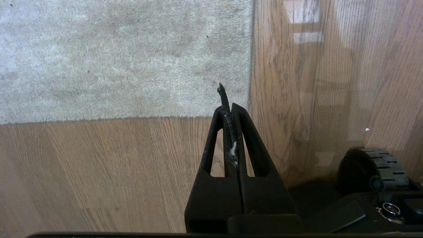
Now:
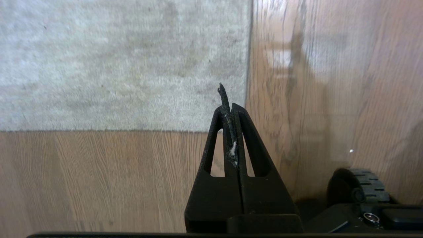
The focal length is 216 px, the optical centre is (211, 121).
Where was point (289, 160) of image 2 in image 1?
[298, 141]
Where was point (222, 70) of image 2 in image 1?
[222, 46]
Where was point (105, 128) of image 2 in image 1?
[99, 117]
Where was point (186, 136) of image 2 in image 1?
[186, 121]
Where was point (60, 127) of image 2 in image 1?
[50, 118]
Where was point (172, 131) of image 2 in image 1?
[171, 117]
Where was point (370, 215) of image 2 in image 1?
[389, 205]
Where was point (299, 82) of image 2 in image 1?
[311, 56]
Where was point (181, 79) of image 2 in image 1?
[176, 59]
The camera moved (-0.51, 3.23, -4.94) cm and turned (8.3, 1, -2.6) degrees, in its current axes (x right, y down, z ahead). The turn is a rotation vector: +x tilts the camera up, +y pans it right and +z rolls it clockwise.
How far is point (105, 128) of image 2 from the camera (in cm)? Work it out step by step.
In image 1: (99, 117)
Lens distortion: small
Without the rotation = (99, 117) rotated by (-8.3, -1, 2.6) degrees = (93, 143)
Parallax in y = 143 - 128 = 15 px
Pixels from centre = 143 - 121 = 22 px
Depth = (focal length · move down - pixels from centre · move ahead) / parallax = (216 · 3.23 - 22 · (-4.94)) / 15 = (697.68 - (-108.68)) / 15 = 806.36 / 15 = 53.8 cm
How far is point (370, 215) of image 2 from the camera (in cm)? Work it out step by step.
In image 1: (389, 205)
Lens distortion: small
Without the rotation = (389, 205) rotated by (-8.3, -1, 2.6) degrees = (391, 251)
Parallax in y = 251 - 215 = 36 px
Pixels from centre = 251 - 121 = 130 px
Depth = (focal length · move down - pixels from centre · move ahead) / parallax = (216 · 3.23 - 130 · (-4.94)) / 36 = (697.68 - (-642.2)) / 36 = 1339.88 / 36 = 37.2 cm
